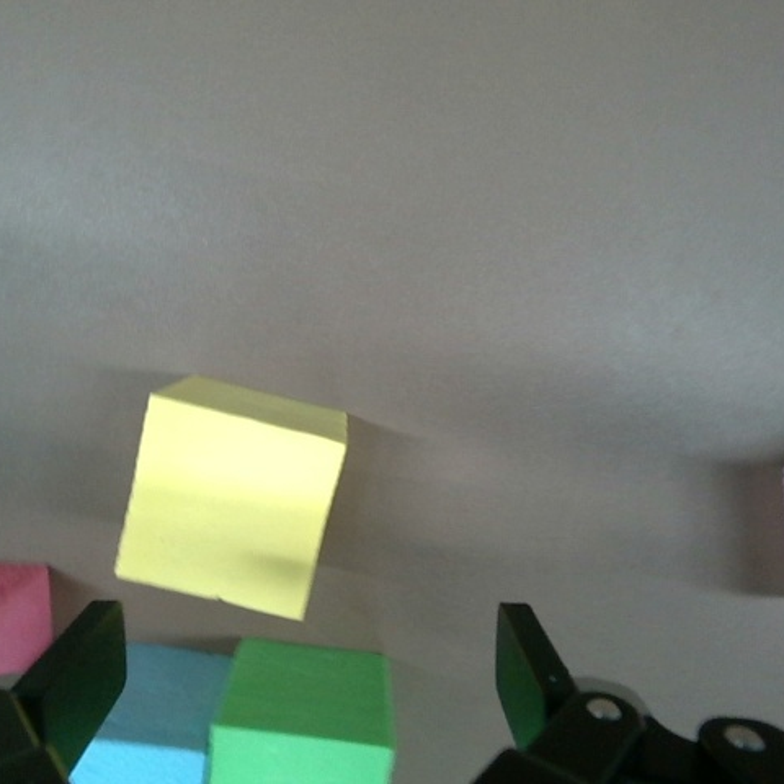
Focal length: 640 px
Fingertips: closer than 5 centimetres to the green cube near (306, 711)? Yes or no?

no

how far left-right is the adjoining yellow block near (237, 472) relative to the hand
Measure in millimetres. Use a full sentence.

The arm's lateral step to align the jaws with the adjoining yellow block near (237, 472) is 25 millimetres to the left.

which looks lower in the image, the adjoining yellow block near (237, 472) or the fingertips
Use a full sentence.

In the image, the fingertips appear lower than the adjoining yellow block near (237, 472).

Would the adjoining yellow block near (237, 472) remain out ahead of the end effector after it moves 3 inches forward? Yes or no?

no

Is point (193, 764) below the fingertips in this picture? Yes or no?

Yes.

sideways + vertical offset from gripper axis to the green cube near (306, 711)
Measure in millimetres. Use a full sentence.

To line the gripper up with the green cube near (306, 711) in its own frame, it should move 5 millimetres to the left and 55 millimetres down.

